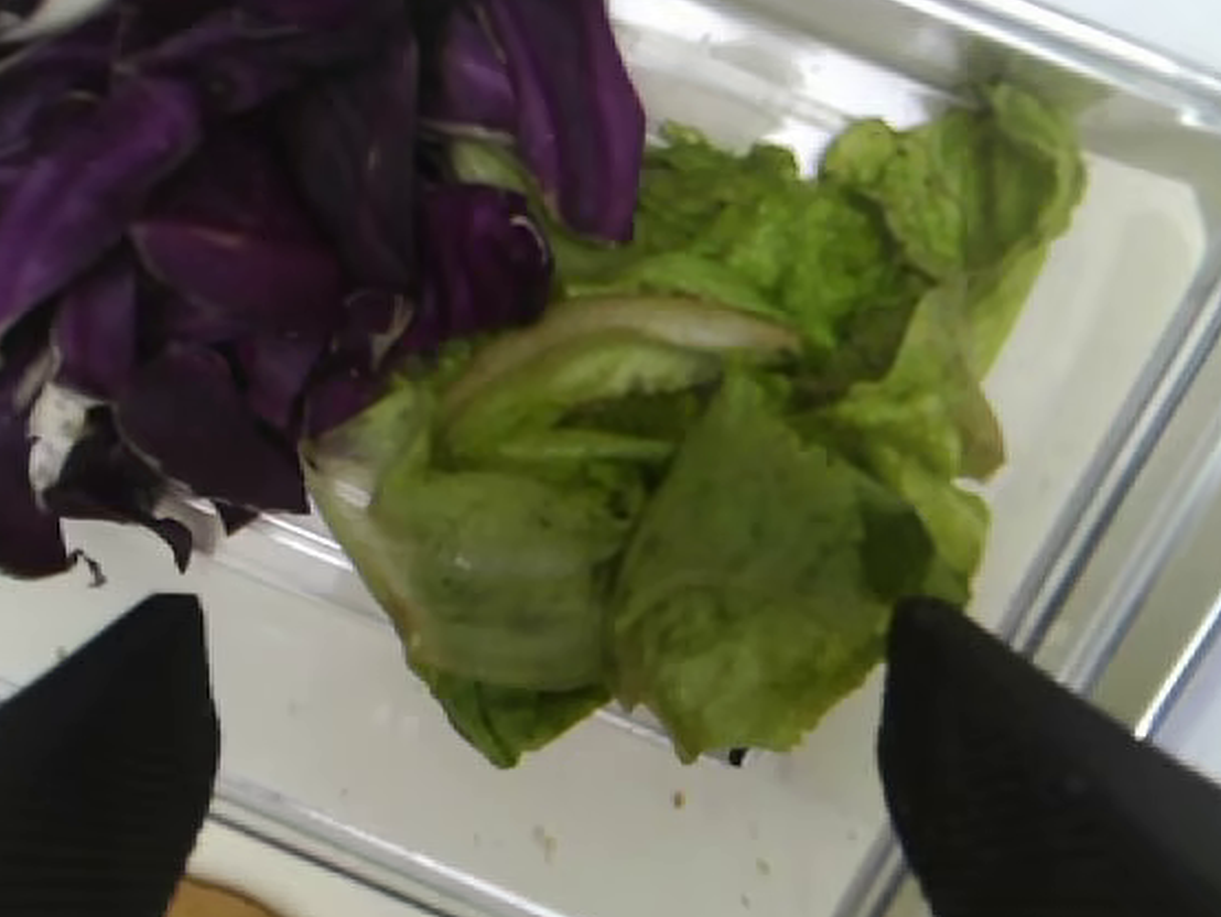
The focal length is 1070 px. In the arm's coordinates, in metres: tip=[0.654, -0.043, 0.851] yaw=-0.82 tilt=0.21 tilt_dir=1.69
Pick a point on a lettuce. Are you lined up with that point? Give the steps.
Lettuce: pixel (721, 527)
Where the gripper would land: (587, 556)
Offset right in the image ≈ 0.018 m
Offset up in the image ≈ 0.008 m
Image right, in the arm's axes = (cos(yaw), sin(yaw)) = (cos(-0.82), sin(-0.82)) = (0.682, -0.731)
Image up, in the arm's axes = (-sin(yaw), cos(yaw)) = (0.731, 0.682)
Move = offset right × image right + offset up × image up = 0.018 × (0.682, -0.731) + 0.008 × (0.731, 0.682) = (0.018, -0.008) m
Goal = tip + move = (0.654, -0.043) + (0.018, -0.008) = (0.672, -0.051) m
Length of the move = √(0.018² + (-0.008)²) = 0.01970 m
Lined up (within 0.02 m)? 0.01970 < 0.02, so yes
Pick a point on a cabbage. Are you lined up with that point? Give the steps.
Cabbage: pixel (173, 219)
Where the gripper would land: (587, 556)
Offset right in the image ≈ -0.057 m
Offset up in the image ≈ 0.046 m
Image right, in the arm's axes = (cos(yaw), sin(yaw)) = (cos(-0.82), sin(-0.82)) = (0.682, -0.731)
Image up, in the arm's axes = (-sin(yaw), cos(yaw)) = (0.731, 0.682)
Move = offset right × image right + offset up × image up = -0.057 × (0.682, -0.731) + 0.046 × (0.731, 0.682) = (-0.005, 0.073) m
Goal = tip + move = (0.654, -0.043) + (-0.005, 0.073) = (0.649, 0.030) m
Length of the move = √((-0.005)² + 0.073²) = 0.073 m
Lined up (within 0.02 m)? 0.073 ≥ 0.02, so no
